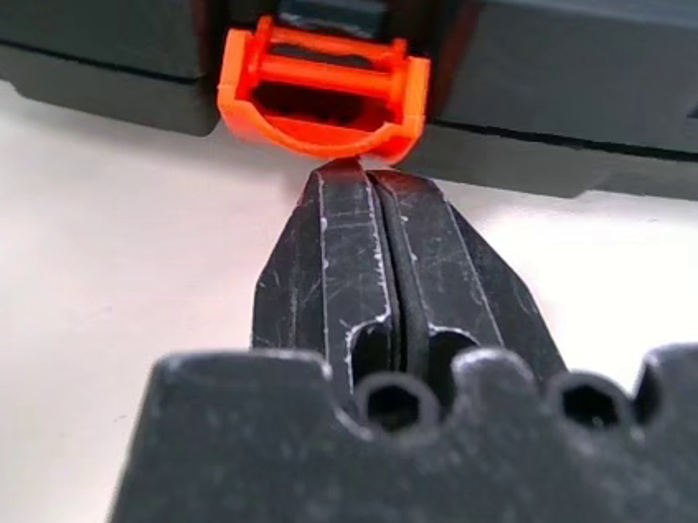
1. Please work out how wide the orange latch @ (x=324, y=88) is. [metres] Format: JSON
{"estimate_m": 0.015}
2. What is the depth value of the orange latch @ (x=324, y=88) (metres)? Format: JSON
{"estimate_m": 0.079}
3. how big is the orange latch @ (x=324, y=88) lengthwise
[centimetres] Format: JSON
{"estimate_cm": 2.5}
